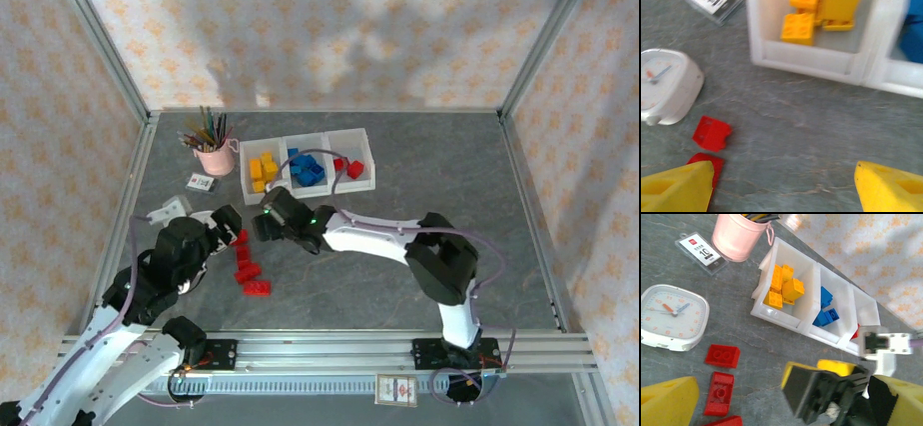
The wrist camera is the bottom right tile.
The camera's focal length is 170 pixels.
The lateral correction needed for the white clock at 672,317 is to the left.
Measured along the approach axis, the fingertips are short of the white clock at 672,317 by 15.7 centimetres.
